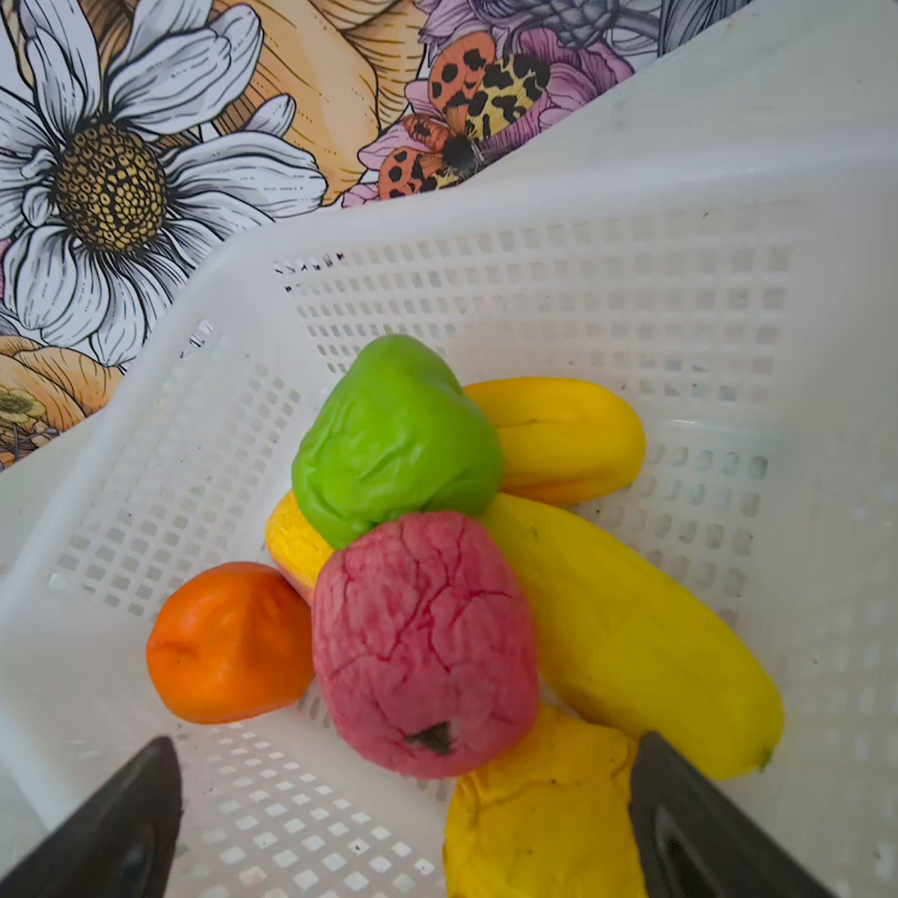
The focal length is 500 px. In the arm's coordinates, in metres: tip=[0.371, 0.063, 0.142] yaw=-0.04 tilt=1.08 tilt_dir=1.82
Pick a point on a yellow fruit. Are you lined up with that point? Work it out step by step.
Yellow fruit: pixel (645, 662)
Going straight down, the gripper lands at: (493, 773)
Offset right in the image ≈ 0.042 m
Offset up in the image ≈ 0.027 m
Image right, in the arm's axes = (cos(yaw), sin(yaw)) = (cos(-0.04), sin(-0.04)) = (0.999, -0.040)
Image up, in the arm's axes = (-sin(yaw), cos(yaw)) = (0.040, 0.999)
Move = offset right · image right + offset up · image up = 0.042 · (0.999, -0.040) + 0.027 · (0.040, 0.999) = (0.043, 0.025) m
Goal = tip + move = (0.371, 0.063) + (0.043, 0.025) = (0.414, 0.088) m
Distance to move = √(0.043² + 0.025²) = 0.050 m
Lined up (within 0.02 m)? 0.050 ≥ 0.02, so no
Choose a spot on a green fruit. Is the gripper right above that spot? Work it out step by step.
Green fruit: pixel (400, 450)
Going straight down, the gripper lands at: (493, 773)
Offset right in the image ≈ -0.011 m
Offset up in the image ≈ 0.083 m
Image right, in the arm's axes = (cos(yaw), sin(yaw)) = (cos(-0.04), sin(-0.04)) = (0.999, -0.040)
Image up, in the arm's axes = (-sin(yaw), cos(yaw)) = (0.040, 0.999)
Move = offset right · image right + offset up · image up = -0.011 · (0.999, -0.040) + 0.083 · (0.040, 0.999) = (-0.008, 0.083) m
Goal = tip + move = (0.371, 0.063) + (-0.008, 0.083) = (0.363, 0.146) m
Distance to move = √((-0.008)² + 0.083²) = 0.083 m
Lined up (within 0.02 m)? 0.083 ≥ 0.02, so no
